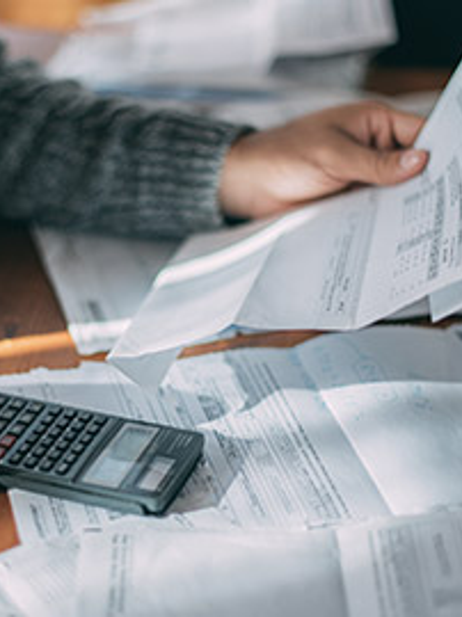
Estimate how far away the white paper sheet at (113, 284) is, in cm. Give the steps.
Endpoints: (36, 246), (177, 247)
Actual span ~ 12.2 cm
Apparent span = sqrt((177 - 36)**2 + (247 - 246)**2) = 141 px
Focal length ~ 1020 px
Distance from the camera = focal length * actual span / apparent span = 1020 * 12.2 / 141 = 88.3 cm
